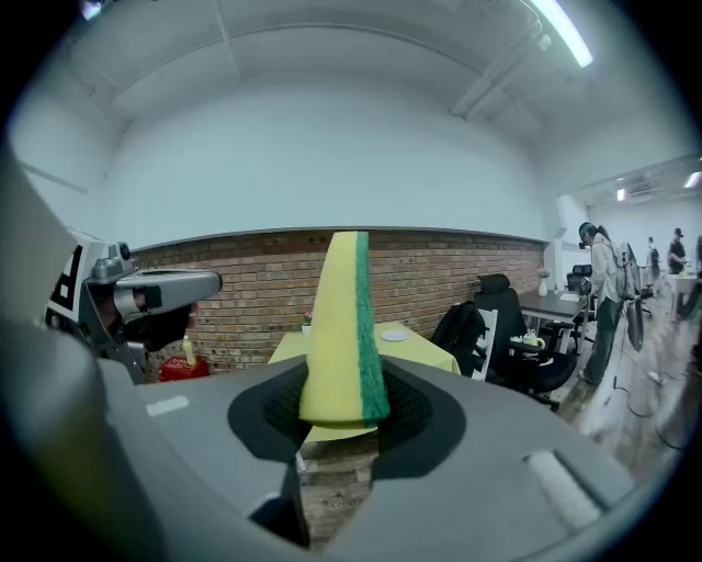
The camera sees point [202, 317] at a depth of 959mm.
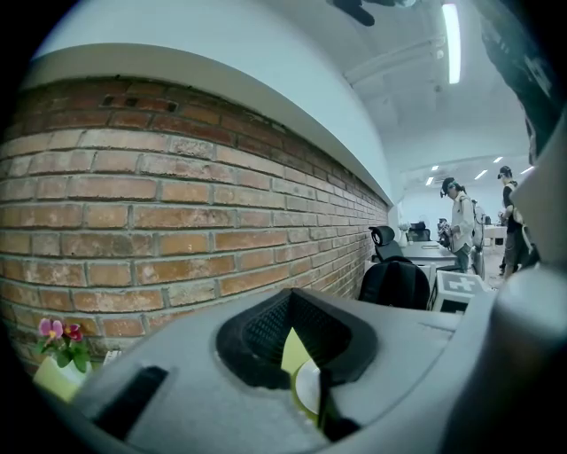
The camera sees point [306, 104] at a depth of 361mm.
